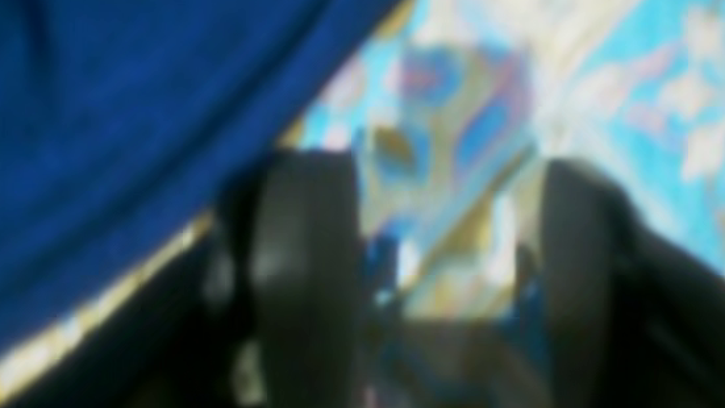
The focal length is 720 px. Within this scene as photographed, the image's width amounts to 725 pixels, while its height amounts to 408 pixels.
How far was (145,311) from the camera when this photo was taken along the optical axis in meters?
0.084

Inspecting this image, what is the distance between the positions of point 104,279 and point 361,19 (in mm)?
94

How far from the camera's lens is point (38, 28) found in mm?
190

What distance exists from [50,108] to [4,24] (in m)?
0.023

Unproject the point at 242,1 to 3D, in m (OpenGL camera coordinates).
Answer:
(-0.030, 0.052, -0.193)

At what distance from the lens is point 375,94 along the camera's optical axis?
196 millimetres

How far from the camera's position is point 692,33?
0.673 feet

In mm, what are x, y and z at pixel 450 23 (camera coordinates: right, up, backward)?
(25, 49, -198)

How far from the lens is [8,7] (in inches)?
7.43

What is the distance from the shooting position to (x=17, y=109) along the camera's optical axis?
0.618 feet

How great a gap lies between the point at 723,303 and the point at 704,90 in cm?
14.9

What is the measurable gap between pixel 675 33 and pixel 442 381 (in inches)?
4.75

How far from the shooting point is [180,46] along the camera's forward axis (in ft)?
0.630

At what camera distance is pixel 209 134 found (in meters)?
0.192

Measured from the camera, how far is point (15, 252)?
18.7cm

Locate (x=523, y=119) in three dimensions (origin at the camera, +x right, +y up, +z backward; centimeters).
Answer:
(4.5, 2.3, -19.9)

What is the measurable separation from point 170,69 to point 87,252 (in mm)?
51
